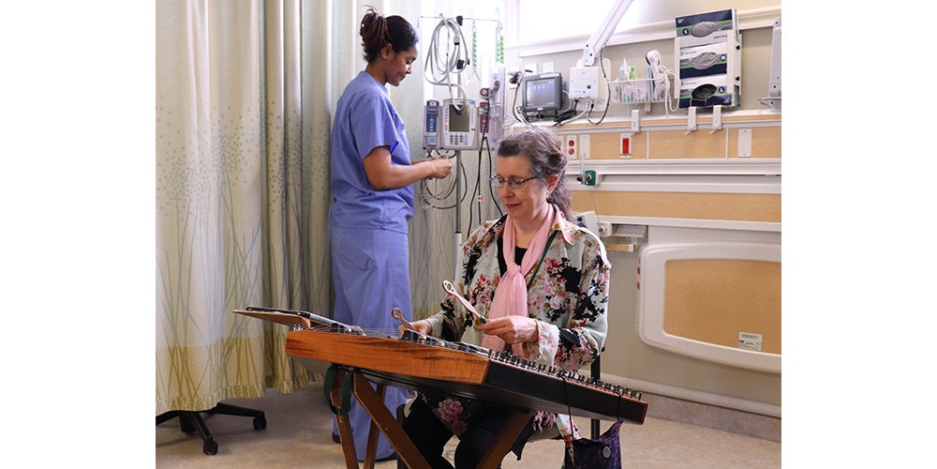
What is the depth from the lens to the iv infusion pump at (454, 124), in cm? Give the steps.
Opposite edges: (424, 123), (478, 123)
Physical span across the view ≈ 24.1 cm
Span in the image = 478 − 424 = 54 px
Focal length ≈ 810 px
Depth = focal length × physical span / span in the image = 810 × 24.1 / 54 = 361.5 cm
